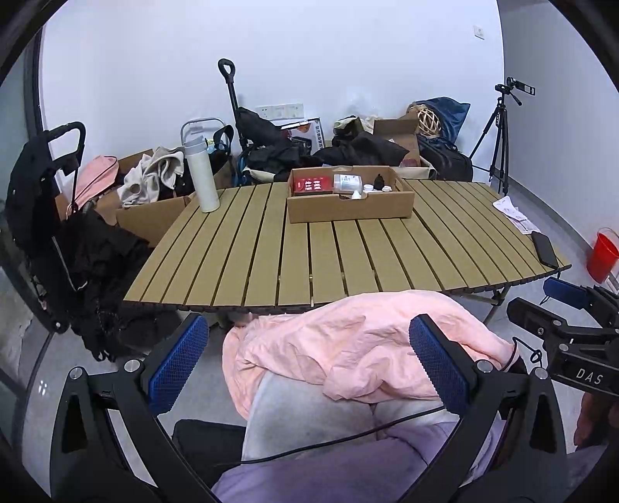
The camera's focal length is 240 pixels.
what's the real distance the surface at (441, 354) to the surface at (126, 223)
1.106 meters

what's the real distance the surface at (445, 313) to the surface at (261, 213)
0.517 meters

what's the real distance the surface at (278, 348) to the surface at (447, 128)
1.273 meters

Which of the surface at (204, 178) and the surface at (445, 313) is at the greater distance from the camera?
the surface at (204, 178)

